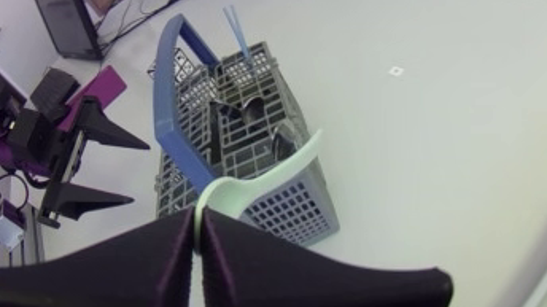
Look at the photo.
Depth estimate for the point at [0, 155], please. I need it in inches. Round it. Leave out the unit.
13
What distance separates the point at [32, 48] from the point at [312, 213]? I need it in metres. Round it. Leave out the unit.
2.24
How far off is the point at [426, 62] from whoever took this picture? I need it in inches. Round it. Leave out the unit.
18
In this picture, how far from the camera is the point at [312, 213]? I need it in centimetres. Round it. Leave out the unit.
34
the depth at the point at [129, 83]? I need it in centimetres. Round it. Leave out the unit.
84
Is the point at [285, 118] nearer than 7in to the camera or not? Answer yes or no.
No
